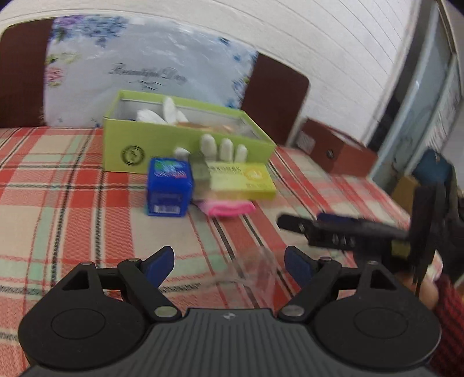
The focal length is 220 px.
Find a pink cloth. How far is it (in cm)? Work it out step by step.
Position in the image: (232, 207)
Edges: (199, 208), (255, 208)
Apparent size = 255 - 199 = 56 px
Real size ≈ 7.3 cm
Depth = focal length · real size / apparent size = 220 · 7.3 / 56 = 28.7 cm
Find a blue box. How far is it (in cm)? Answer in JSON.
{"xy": [168, 191], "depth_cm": 23.8}
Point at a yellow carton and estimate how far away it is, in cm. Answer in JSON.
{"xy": [240, 181], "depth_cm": 30.1}
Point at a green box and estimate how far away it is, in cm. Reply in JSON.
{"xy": [162, 144], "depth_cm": 29.1}
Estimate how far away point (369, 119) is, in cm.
79.4
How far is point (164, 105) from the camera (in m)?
0.379
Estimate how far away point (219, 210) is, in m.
0.265
